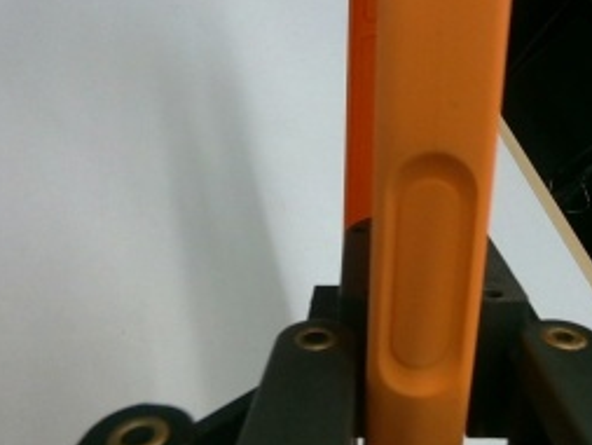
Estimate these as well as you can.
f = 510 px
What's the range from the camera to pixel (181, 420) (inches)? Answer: Pixel (181, 420) sits about 2.5 inches away.
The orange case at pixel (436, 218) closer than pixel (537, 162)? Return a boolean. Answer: True
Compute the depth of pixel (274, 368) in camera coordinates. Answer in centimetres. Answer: It's 6.9 centimetres away.
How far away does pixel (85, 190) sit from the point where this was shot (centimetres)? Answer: The depth is 19.9 centimetres.
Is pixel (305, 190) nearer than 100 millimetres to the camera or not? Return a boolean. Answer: False
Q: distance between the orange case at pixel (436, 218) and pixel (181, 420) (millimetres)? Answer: It's about 39 millimetres.
